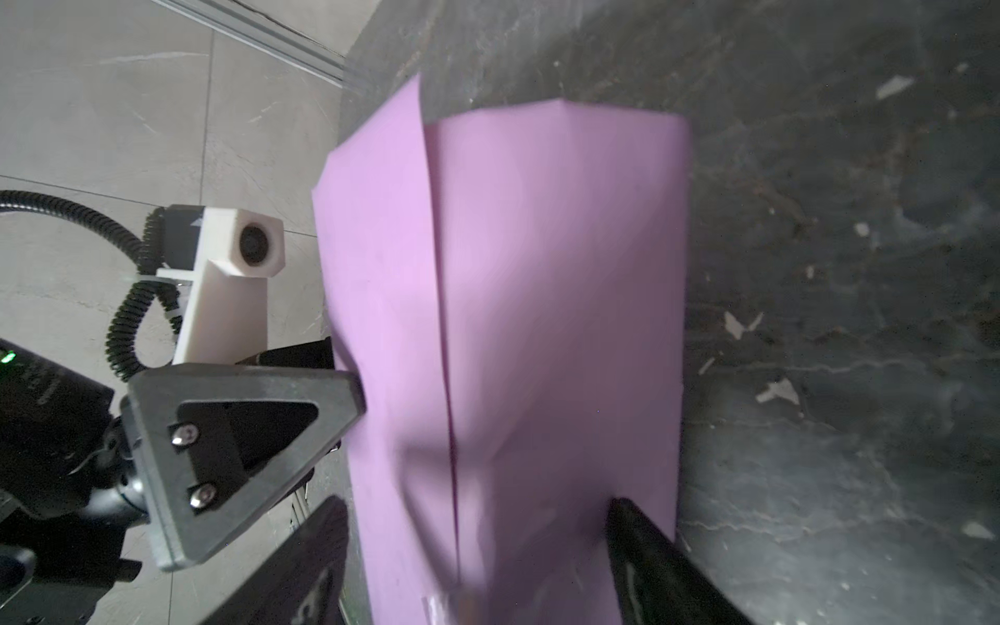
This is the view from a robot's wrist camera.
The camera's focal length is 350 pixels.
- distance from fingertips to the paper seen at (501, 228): 2.8 in.
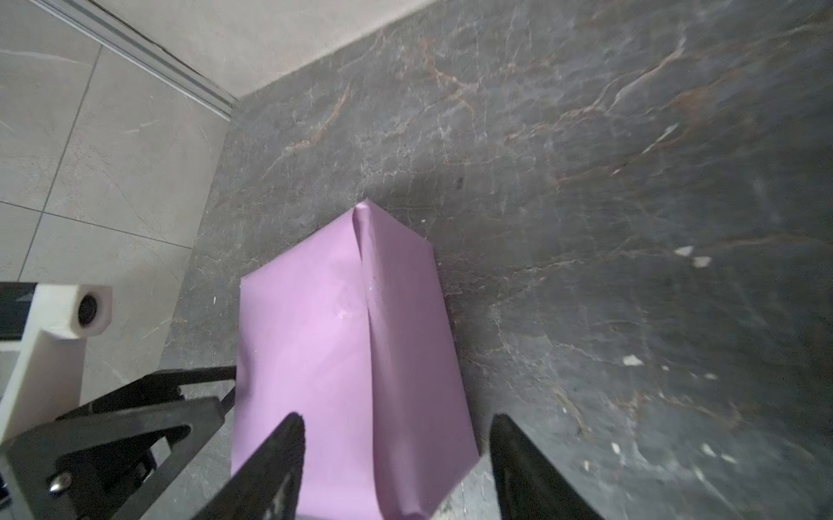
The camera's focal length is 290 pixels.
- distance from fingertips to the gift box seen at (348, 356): 2.1 in.
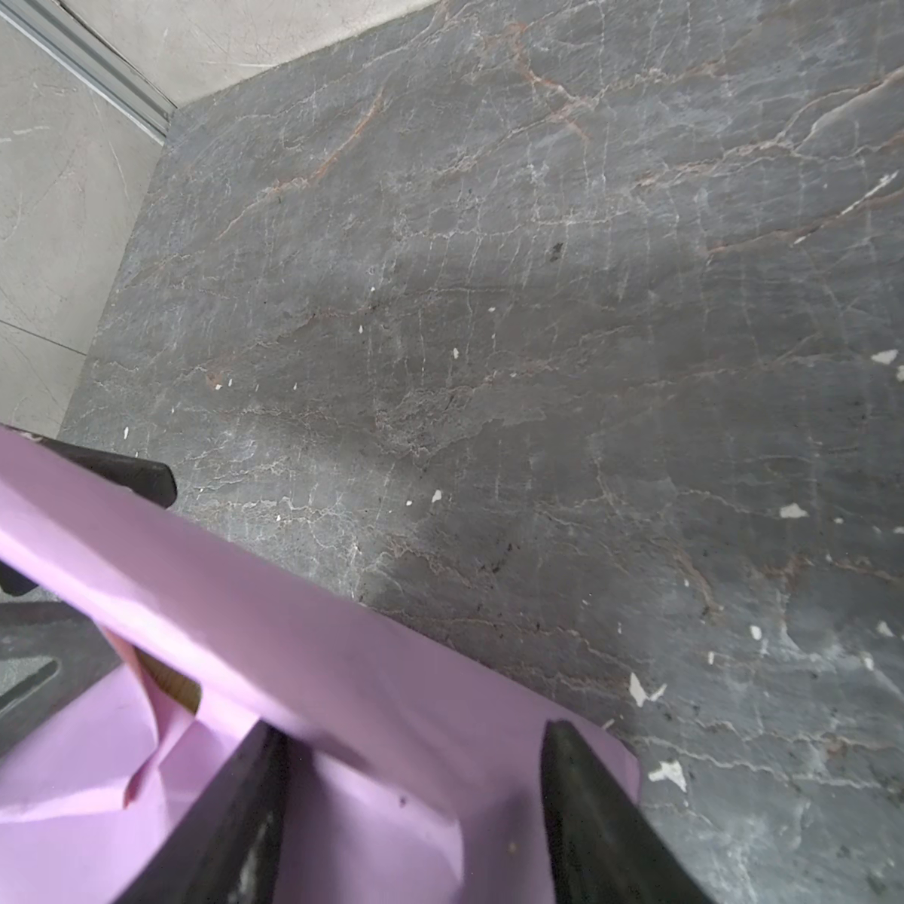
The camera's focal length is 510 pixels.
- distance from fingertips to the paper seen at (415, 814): 0.8 in.
